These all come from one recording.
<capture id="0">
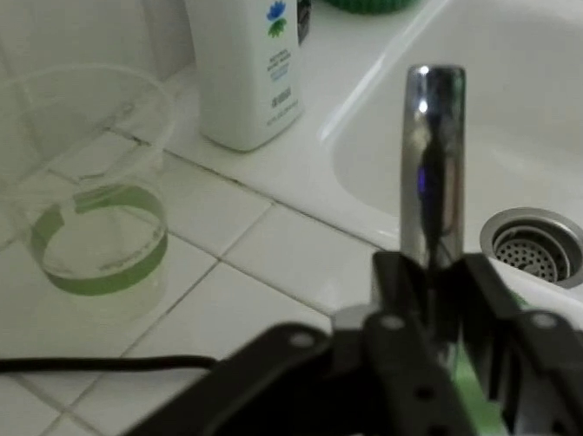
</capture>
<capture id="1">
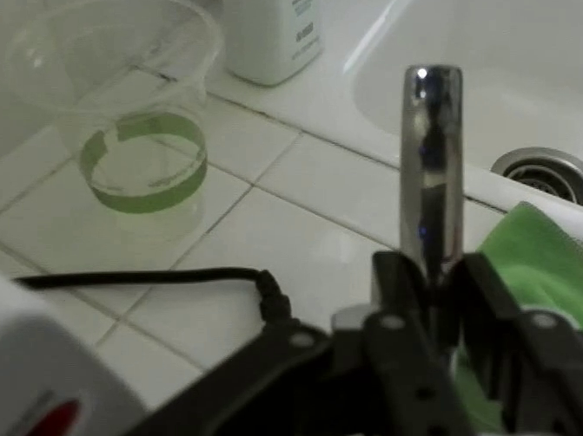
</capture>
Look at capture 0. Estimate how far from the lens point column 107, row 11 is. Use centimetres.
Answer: 41.2
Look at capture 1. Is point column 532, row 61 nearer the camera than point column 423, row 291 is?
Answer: no
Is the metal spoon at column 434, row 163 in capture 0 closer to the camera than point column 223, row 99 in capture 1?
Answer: yes
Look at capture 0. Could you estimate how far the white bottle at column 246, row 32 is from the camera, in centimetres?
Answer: 37.0
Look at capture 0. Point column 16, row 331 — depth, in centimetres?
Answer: 33.5
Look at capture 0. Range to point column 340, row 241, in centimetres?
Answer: 37.2
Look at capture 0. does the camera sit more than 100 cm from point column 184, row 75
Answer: no
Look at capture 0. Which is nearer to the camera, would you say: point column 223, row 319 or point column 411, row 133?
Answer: point column 411, row 133
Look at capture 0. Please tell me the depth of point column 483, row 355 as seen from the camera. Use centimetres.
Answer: 14.6
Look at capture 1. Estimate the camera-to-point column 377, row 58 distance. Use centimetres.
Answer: 50.0
